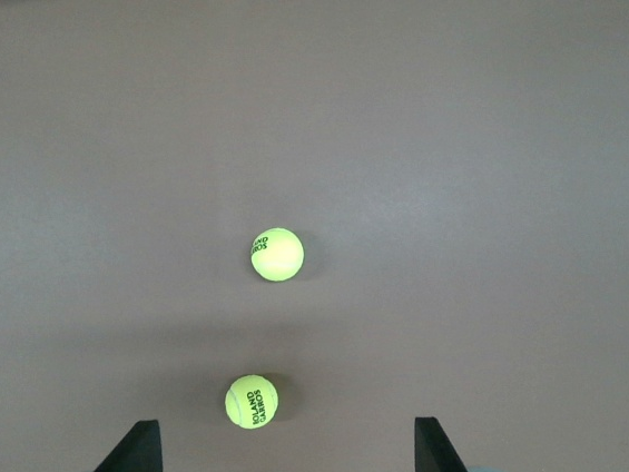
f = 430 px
Report the horizontal and vertical correction that brings the gripper in line with the tennis ball at (277, 251). Give it in mm. A rough figure will do. Leave out the unit. Count left and up as positive.
33, 39
Report the distance the tennis ball at (277, 251) lies ahead of the fingertips along the gripper's heading. Give it in mm. A rough figure will do. Leave out the unit.
374
